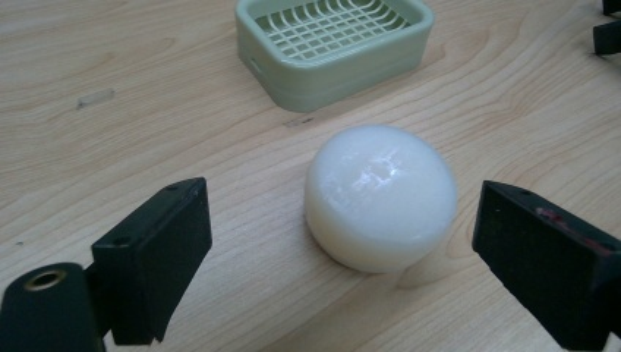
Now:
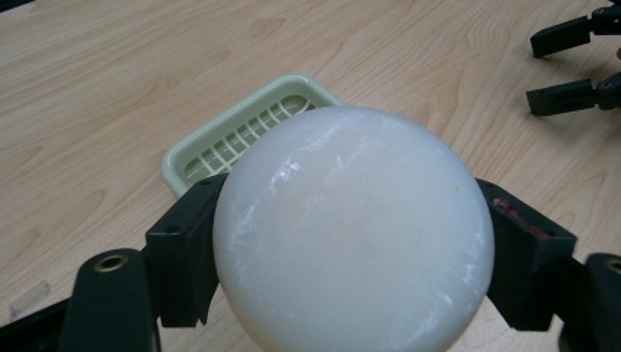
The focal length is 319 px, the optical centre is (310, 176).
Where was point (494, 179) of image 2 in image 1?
[550, 96]
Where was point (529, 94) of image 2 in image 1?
[597, 28]
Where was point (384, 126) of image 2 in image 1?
moved
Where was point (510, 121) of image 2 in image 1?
[572, 56]
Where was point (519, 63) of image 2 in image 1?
[586, 17]
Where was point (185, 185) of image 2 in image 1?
[255, 22]
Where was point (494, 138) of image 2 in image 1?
[553, 66]
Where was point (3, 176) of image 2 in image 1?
[91, 15]
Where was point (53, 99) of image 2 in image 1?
out of view
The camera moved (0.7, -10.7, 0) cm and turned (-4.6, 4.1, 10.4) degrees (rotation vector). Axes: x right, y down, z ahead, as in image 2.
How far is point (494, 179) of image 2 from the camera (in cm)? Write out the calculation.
Same point in image 1: (550, 96)
Lens distortion: small
Without the rotation = (550, 96) rotated by (4.6, -4.1, -10.4) degrees = (502, 33)
Shift in y = 33 − 179 = -146 px
Pixels from centre = 33 − 176 = -143 px
Depth = (focal length × move down − pixels from centre × move ahead) / shift = (319 × (-10.7) − (-143) × 0) / (-146) = (-3413.3 − 0) / (-146) = -3413.3 / (-146) = 23.4 cm
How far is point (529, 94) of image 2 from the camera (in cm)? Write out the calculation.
Same point in image 1: (597, 28)
Lens distortion: small
Without the rotation = (597, 28) rotated by (4.6, -4.1, -10.4) degrees = (538, -42)
Shift in y = -42 − 94 = -136 px
Pixels from centre = -42 − 176 = -218 px
Depth = (focal length × move down − pixels from centre × move ahead) / shift = (319 × (-10.7) − (-218) × 0) / (-136) = (-3413.3 − 0) / (-136) = -3413.3 / (-136) = 25.1 cm
